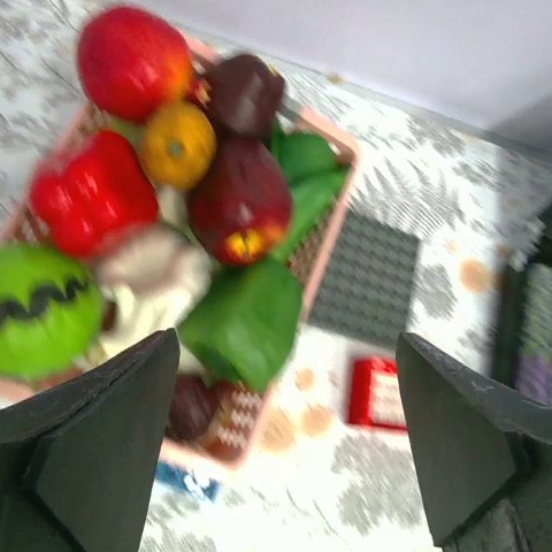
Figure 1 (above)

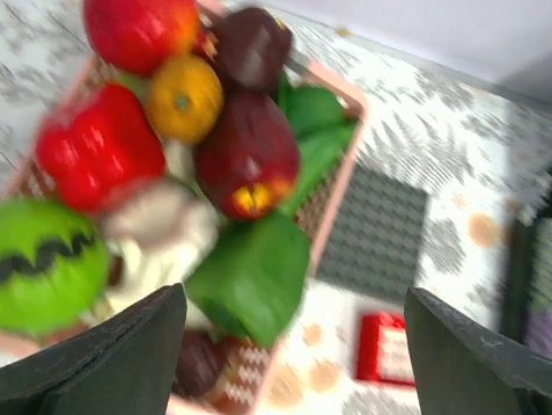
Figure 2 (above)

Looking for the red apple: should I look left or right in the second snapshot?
left
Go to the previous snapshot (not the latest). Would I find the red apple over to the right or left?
left
